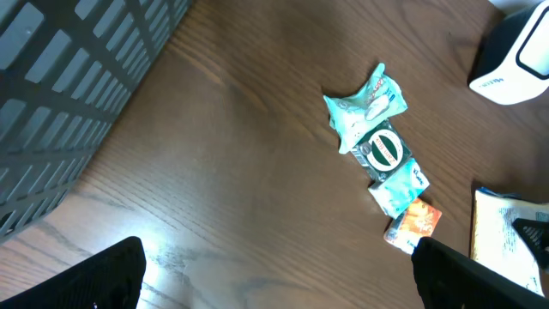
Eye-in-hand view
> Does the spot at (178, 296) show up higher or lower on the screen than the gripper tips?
In the frame, the spot at (178, 296) appears lower than the gripper tips.
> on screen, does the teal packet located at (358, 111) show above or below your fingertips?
The teal packet located at (358, 111) appears above the fingertips in the camera image.
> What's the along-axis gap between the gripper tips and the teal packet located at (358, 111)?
Looking down the gripper's axis, the fingertips are behind the teal packet located at (358, 111) by 27.3 cm.
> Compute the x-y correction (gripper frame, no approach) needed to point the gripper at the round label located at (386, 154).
To center the round label located at (386, 154) on the tool axis, the gripper moves 14.8 cm to the right and 9.3 cm down.
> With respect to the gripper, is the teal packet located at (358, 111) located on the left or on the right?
To grasp the teal packet located at (358, 111), the jaws have to slide right.
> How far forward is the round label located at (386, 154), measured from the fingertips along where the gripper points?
Ignoring sideways offset, the round label located at (386, 154) is ahead of the fingertips along the gripper's axis by 26.8 cm.
